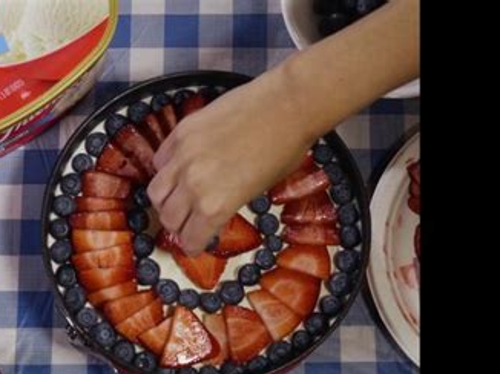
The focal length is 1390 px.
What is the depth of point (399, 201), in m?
1.042
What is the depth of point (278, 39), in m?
1.077
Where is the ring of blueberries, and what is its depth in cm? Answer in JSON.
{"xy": [226, 287], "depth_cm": 101.0}
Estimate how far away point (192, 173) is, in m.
0.863
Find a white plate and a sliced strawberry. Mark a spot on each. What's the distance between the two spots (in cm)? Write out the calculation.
White plate: pixel (396, 253), depth ≈ 104.3 cm
Sliced strawberry: pixel (105, 258), depth ≈ 100.2 cm
Offset across the image ≈ 21.7 cm
Depth offset = 104.3 - 100.2 = 4.1 cm
Total distance = sqrt(offset across the image^2 + depth offset^2) = sqrt(21.7^2 + 4.1^2) = 22.1 cm
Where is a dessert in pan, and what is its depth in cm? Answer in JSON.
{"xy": [206, 290], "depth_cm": 101.5}
